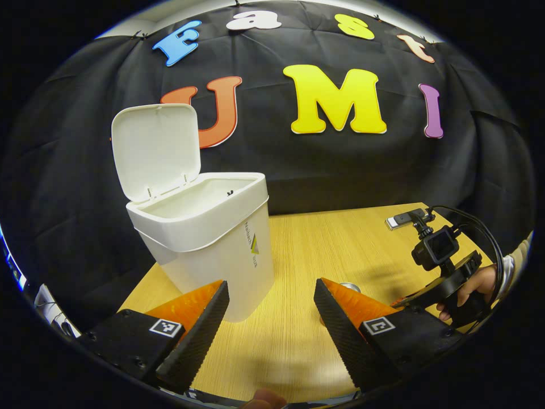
<question>depth check: the spot at pixel (193, 331) vs the spot at pixel (367, 232), which is farther
A: the spot at pixel (367, 232) B: the spot at pixel (193, 331)</question>
<answer>A</answer>
<question>By how much does the camera's distance to the spot at pixel (331, 232) exceed its distance to the spot at pixel (210, 262)?
A: 35.0 cm B: 54.3 cm C: 131.1 cm D: 84.4 cm</question>
<answer>A</answer>
<question>distance from camera to the spot at pixel (292, 109)?
A: 96.3 cm B: 49.6 cm C: 25.6 cm</question>
<answer>B</answer>
<question>The spot at pixel (210, 262) is how far from the spot at pixel (420, 170)?
A: 21.8 cm B: 42.2 cm C: 81.5 cm D: 157.5 cm</question>
<answer>C</answer>
<question>The spot at pixel (420, 170) or the spot at pixel (236, 97), farther from camera?
A: the spot at pixel (236, 97) B: the spot at pixel (420, 170)</question>
<answer>B</answer>
